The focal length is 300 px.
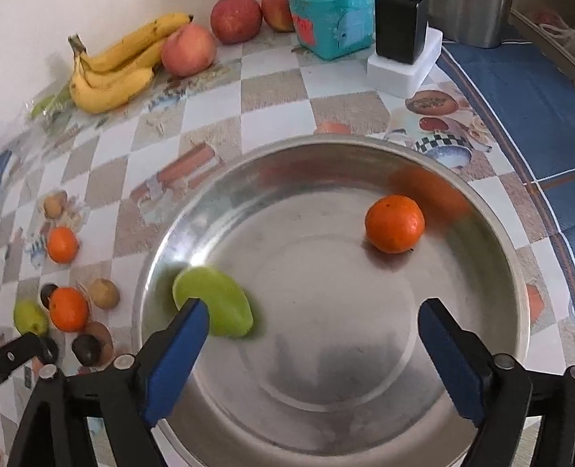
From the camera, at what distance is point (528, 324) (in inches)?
4.39

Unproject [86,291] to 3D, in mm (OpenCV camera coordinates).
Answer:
(-187, 54, 221)

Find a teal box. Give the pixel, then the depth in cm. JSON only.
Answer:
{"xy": [330, 16], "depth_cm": 22.9}

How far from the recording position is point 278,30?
328mm

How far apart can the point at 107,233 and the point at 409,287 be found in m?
0.259

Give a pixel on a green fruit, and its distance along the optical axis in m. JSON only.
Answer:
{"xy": [217, 305], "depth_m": 0.158}

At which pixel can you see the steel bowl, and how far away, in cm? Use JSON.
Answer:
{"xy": [491, 221], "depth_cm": 14.1}

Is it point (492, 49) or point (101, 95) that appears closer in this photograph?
point (492, 49)

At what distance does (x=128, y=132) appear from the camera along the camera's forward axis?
0.981 ft

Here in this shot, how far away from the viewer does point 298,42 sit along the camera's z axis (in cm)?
31.0

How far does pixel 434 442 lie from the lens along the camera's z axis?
4.56 inches

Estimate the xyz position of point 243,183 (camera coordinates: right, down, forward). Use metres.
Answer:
(-0.031, -0.035, 0.202)

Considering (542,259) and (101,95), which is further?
(101,95)

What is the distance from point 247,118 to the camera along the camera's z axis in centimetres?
26.0

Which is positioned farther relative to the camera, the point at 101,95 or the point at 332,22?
the point at 101,95

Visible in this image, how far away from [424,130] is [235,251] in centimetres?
17.9

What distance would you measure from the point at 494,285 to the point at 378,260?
0.076 m

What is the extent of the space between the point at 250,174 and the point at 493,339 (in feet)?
0.617

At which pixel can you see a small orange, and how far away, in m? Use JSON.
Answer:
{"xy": [394, 224], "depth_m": 0.158}

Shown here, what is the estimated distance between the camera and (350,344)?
16.3 cm

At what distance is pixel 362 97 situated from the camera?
9.68 inches
